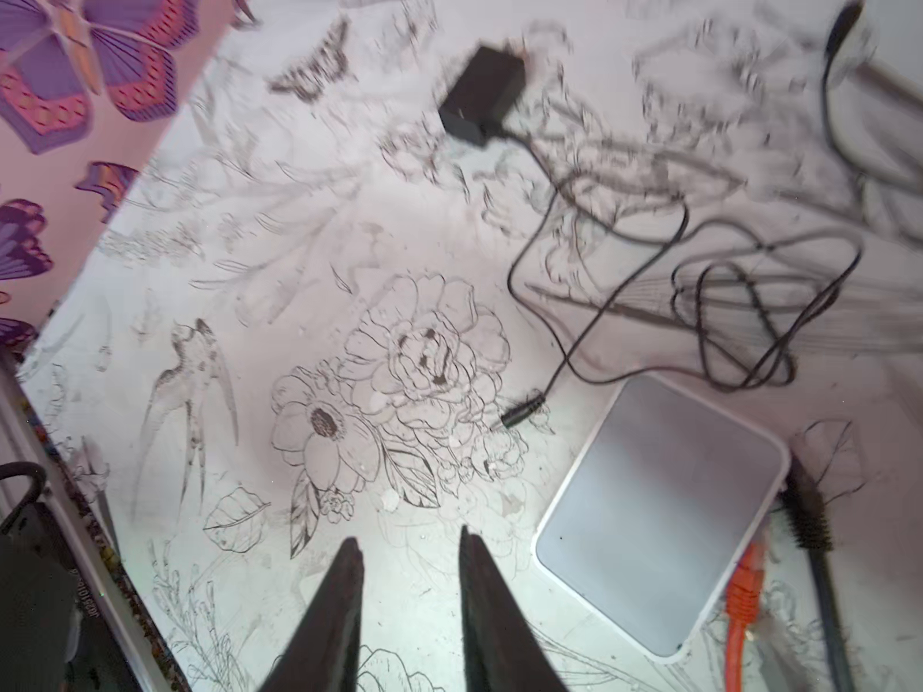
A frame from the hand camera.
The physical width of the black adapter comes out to 0.038 metres.
